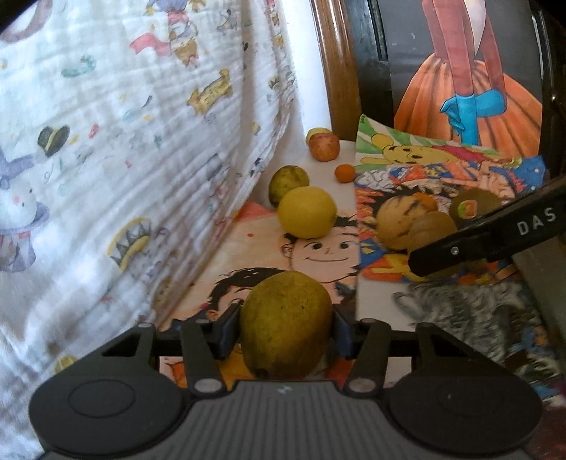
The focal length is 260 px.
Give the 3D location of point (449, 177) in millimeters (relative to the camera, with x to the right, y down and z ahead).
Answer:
(256, -105, 340)

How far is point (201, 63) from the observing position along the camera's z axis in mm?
165

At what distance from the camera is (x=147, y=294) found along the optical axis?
0.463 ft

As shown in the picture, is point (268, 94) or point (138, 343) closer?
point (138, 343)

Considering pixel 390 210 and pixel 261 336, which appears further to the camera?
pixel 390 210

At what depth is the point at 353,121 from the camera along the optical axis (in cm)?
55.2

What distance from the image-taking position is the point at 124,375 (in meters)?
0.055

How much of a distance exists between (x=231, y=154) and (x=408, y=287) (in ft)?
0.626

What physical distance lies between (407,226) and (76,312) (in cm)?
24.2

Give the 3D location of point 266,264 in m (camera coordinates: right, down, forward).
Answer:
(-0.018, 0.019, 0.251)

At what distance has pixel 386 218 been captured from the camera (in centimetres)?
22.2

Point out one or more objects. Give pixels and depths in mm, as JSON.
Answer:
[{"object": "cloth", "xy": [123, 141], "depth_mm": 117}, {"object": "green-yellow pear", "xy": [286, 323], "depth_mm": 113}, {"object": "cartoon prints", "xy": [318, 255], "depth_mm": 252}]

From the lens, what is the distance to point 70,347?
0.288ft

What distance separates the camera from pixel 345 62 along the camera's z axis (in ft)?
1.547

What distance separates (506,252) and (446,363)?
6.9 cm

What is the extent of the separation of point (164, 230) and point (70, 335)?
3.51 inches

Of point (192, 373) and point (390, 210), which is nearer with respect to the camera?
point (192, 373)

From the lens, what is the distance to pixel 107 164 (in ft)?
0.357
